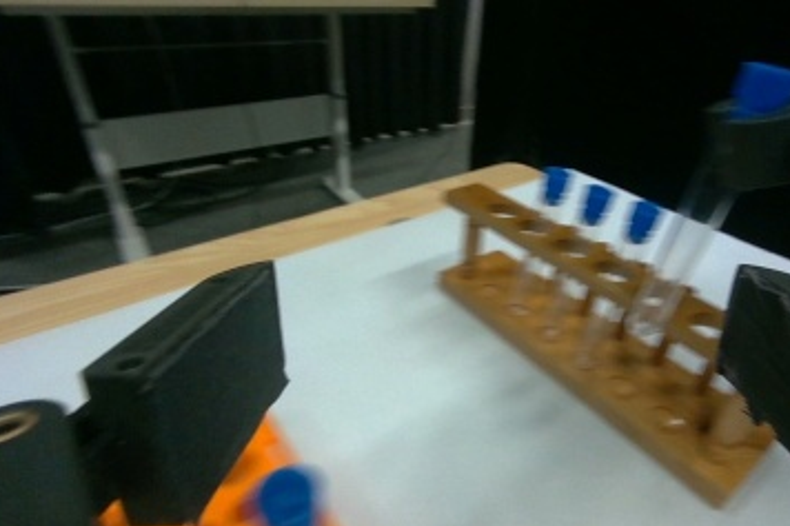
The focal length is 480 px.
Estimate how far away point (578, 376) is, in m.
0.300
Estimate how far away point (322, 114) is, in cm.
177.6
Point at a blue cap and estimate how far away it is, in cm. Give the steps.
Pixel: (766, 83)
Opposite edges: (768, 65), (768, 112)
Size in the image = 112 − 65 = 47 px
Actual size ≈ 1.5 cm
Distance from the camera = focal length × actual size ÷ size in the image = 480 × 1.5 ÷ 47 = 15.3 cm
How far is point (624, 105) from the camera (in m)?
1.122
